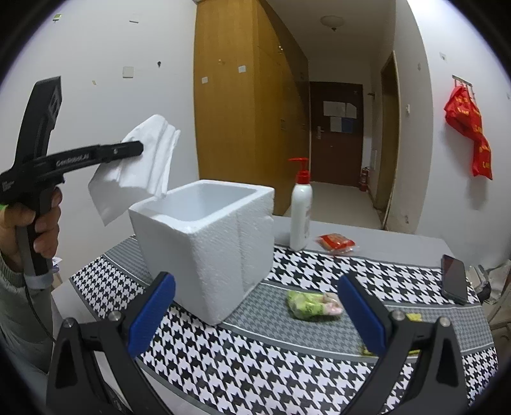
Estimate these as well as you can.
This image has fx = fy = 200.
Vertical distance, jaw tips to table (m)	0.163
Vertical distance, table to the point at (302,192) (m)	0.133
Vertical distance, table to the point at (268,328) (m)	0.000
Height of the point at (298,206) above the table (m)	0.106
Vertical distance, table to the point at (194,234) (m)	0.160
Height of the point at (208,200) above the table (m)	0.125
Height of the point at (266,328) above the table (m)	0.000
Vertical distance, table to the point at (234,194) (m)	0.146
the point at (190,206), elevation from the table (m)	0.121
